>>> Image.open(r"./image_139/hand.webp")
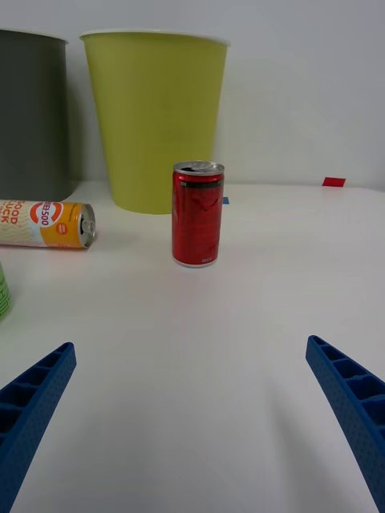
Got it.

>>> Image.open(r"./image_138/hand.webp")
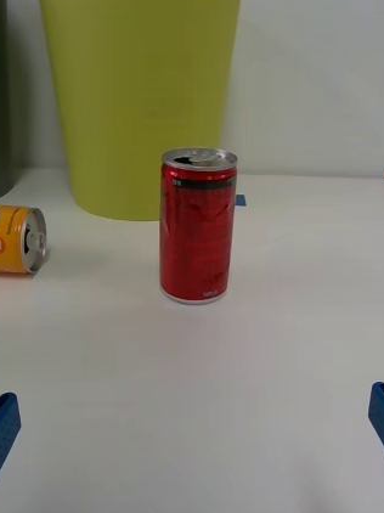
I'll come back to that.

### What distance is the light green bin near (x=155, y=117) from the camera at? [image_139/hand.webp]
It's about 410 millimetres away.

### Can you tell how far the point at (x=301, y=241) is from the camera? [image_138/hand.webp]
Looks like 465 millimetres.

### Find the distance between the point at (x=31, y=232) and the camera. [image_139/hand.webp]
About 351 millimetres.

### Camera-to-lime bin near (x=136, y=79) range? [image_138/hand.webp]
The lime bin near (x=136, y=79) sits about 425 millimetres away.

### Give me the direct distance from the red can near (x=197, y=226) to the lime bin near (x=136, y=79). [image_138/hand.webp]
approx 179 millimetres

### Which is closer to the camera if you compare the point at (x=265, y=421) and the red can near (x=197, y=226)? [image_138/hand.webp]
The point at (x=265, y=421) is closer to the camera.

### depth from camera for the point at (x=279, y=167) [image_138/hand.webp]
Estimated at 656 millimetres.

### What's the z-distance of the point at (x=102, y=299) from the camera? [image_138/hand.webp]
That's 358 millimetres.

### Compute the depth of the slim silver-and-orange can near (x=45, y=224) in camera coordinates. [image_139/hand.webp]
346 millimetres.

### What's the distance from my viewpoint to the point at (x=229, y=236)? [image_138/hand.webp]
Roughly 339 millimetres.

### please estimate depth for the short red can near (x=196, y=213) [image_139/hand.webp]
About 312 millimetres from the camera.

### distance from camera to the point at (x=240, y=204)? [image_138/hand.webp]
547 millimetres or so.

